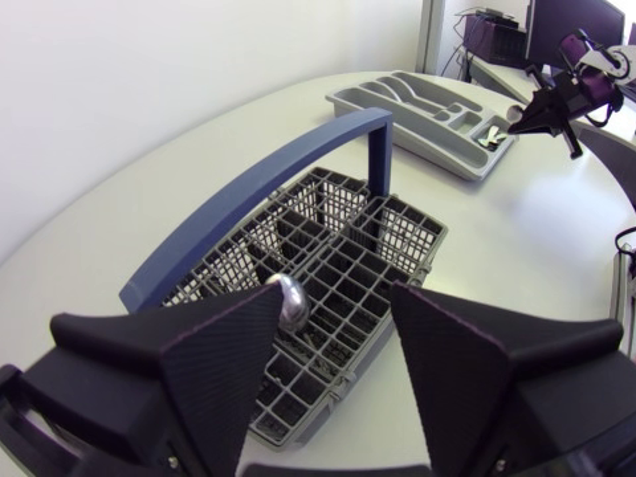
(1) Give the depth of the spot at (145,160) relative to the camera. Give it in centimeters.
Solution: 55.5 centimeters.
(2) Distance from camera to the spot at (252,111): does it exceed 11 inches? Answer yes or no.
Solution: Yes.
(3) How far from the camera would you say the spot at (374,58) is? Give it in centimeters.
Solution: 98.1 centimeters.
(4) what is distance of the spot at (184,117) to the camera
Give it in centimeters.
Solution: 61.6 centimeters.
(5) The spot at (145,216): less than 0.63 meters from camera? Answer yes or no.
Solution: Yes.
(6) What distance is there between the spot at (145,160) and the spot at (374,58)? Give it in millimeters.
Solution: 890 millimeters.
